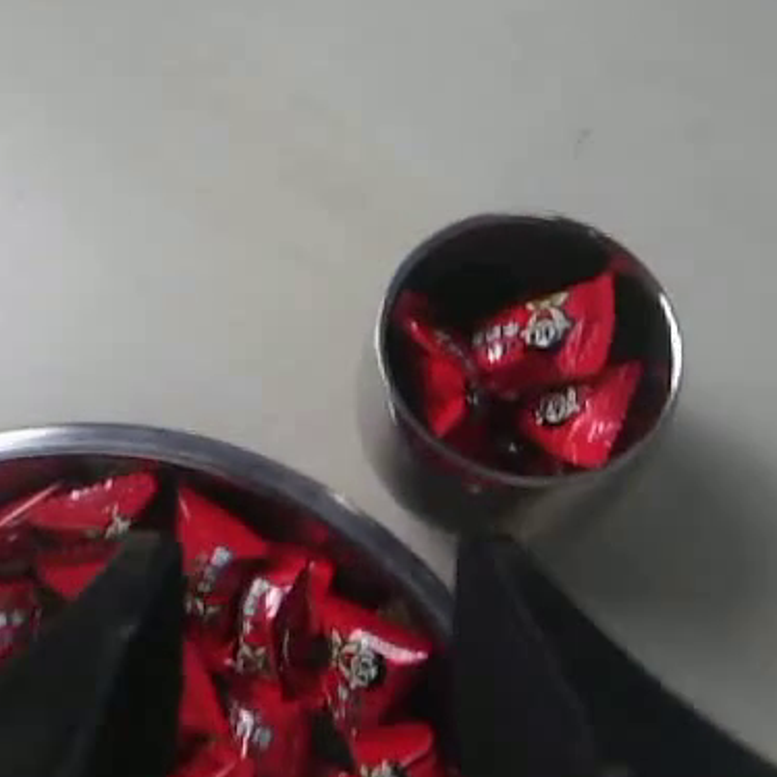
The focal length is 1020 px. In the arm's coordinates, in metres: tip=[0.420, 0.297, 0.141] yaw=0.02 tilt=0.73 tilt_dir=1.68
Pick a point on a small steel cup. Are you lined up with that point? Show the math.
Small steel cup: at (487, 262)
Where the gripper would land if it went straight down: (351, 669)
Gap right in the picture ≈ 0.033 m
Gap up in the picture ≈ 0.091 m
Picture right, in the arm's axes = (cos(yaw), sin(yaw)) = (cos(0.02), sin(0.02)) = (1.000, 0.020)
Picture up, in the arm's axes = (-sin(yaw), cos(yaw)) = (-0.020, 1.000)
Move = gap right * picture right + gap up * picture up = 0.033 * (1.000, 0.020) + 0.091 * (-0.020, 1.000) = (0.031, 0.092) m
Target = tip + move = (0.420, 0.297) + (0.031, 0.092) = (0.451, 0.389) m
Distance to move = sqrt(0.031^2 + 0.092^2) = 0.097 m
Lined up (within 0.02 m)? 0.097 >= 0.02, so no
